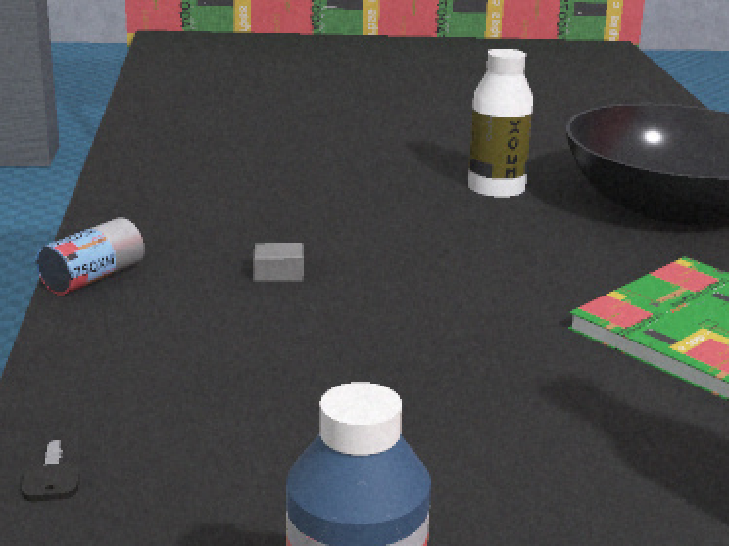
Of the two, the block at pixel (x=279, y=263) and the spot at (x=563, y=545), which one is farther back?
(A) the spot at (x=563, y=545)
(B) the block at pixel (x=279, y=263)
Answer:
B
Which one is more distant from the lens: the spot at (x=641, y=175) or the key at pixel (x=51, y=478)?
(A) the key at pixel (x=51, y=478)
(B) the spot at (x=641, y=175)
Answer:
B
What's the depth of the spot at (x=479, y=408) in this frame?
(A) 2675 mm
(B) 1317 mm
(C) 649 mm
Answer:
C
